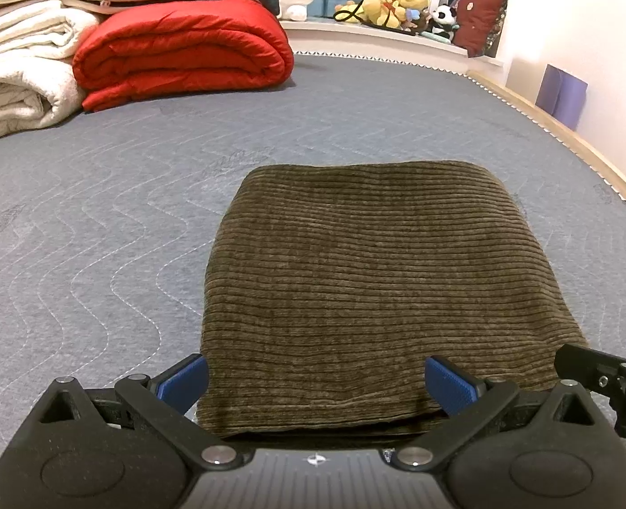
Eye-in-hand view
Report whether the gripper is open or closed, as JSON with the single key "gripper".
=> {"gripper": "open"}
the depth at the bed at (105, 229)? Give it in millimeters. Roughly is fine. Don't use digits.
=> Three hundred fifty-nine millimetres
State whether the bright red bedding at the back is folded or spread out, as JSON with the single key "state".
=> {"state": "folded"}
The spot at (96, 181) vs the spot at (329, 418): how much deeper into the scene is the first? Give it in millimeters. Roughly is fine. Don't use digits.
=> Two hundred sixty-three millimetres
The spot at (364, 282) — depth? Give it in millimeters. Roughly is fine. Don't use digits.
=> Two hundred forty-three millimetres
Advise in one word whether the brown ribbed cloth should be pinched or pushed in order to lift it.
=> Pinched
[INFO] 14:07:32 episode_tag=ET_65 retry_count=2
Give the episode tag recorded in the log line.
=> The tag is ET_65
